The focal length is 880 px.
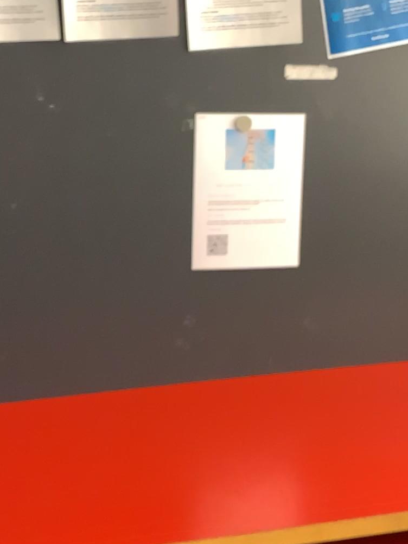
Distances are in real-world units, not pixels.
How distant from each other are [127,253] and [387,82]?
59 cm

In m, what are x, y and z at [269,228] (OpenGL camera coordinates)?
(0.13, 0.08, -1.67)

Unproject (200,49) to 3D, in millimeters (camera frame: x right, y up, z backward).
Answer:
(-6, 398, -1546)

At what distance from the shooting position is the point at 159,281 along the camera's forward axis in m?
1.66

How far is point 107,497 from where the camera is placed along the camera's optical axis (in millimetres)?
1350

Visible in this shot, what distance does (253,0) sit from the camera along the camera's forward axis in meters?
1.54

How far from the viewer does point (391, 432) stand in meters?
1.53

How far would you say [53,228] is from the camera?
1587mm

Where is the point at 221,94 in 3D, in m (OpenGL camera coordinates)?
(0.03, 0.33, -1.59)

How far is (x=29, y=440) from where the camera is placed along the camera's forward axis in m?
1.52

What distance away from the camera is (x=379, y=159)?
1684mm

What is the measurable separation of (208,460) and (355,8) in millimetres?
851

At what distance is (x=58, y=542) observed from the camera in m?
1.25

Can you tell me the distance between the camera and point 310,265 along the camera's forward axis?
1707 millimetres
